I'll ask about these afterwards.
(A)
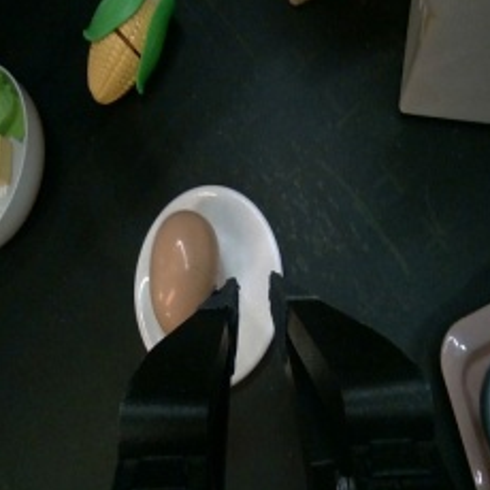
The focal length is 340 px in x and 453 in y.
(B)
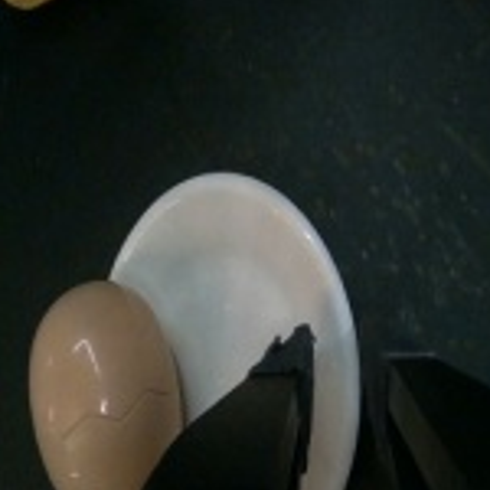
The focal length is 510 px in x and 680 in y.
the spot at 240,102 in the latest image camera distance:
200 mm.
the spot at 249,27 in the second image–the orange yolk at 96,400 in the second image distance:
120 mm.
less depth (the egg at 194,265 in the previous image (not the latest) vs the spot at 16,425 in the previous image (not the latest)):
The egg at 194,265 in the previous image (not the latest).
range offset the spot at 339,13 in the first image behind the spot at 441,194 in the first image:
37 mm.
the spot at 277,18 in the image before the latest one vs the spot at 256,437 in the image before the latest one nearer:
The spot at 256,437 in the image before the latest one.
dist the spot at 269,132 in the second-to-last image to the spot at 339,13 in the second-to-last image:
82 mm.
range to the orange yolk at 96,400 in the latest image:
147 mm.
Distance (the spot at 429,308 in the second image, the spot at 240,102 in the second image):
92 mm.
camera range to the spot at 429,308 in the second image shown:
166 mm.
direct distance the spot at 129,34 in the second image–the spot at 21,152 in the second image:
58 mm.
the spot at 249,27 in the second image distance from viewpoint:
205 mm.
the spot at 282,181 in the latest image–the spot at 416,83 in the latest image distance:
55 mm.
